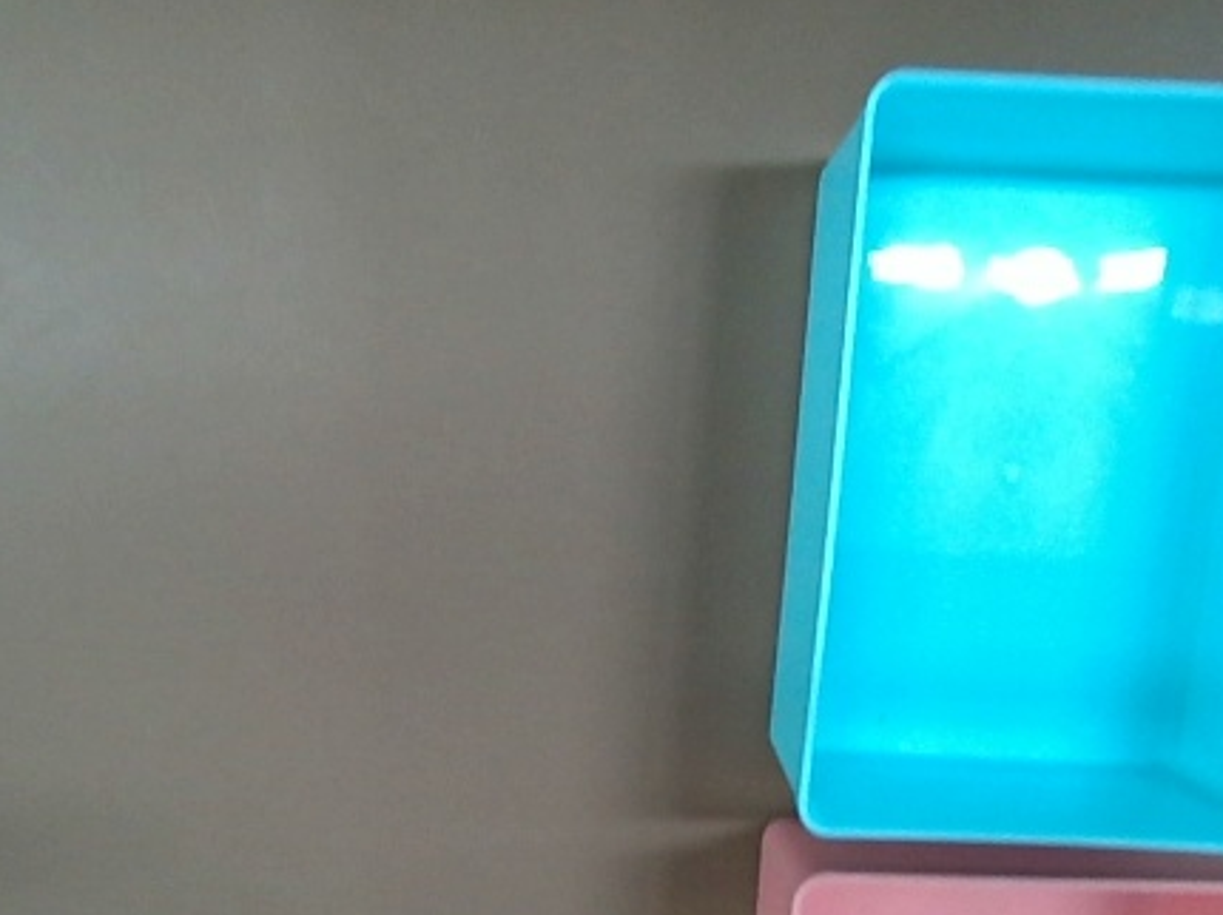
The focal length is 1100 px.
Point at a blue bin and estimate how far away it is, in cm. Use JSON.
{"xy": [1102, 379], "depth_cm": 55.3}
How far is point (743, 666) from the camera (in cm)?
57.6
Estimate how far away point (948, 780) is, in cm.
55.7
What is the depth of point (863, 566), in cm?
57.0
